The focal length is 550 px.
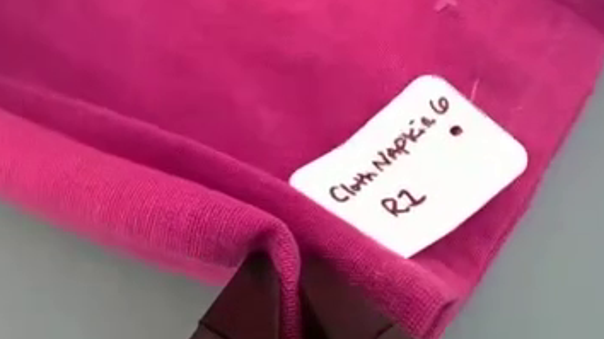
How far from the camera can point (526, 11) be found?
183 millimetres

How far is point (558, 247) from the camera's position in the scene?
17.4cm

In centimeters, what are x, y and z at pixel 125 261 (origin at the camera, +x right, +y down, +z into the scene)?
(-6.0, 3.1, 18.0)

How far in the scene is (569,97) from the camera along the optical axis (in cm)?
17.7

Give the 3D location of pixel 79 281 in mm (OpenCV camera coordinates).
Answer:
(-77, 39, 180)

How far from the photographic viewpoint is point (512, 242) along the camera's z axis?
176mm

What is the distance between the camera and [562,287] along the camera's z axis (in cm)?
17.2

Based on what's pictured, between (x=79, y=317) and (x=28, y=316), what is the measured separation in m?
0.020

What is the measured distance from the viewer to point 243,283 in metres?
0.088

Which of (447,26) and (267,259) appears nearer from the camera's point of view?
(267,259)

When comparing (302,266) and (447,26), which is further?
(447,26)

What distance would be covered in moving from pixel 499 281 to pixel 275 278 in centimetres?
10.6

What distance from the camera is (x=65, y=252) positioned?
182 millimetres

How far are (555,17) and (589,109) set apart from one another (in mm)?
30

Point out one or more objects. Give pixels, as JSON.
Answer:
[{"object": "towel", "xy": [181, 33]}]

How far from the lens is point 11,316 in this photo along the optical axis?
17.9cm

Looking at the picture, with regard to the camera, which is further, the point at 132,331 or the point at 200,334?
the point at 132,331

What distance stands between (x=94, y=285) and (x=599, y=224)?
0.158 metres
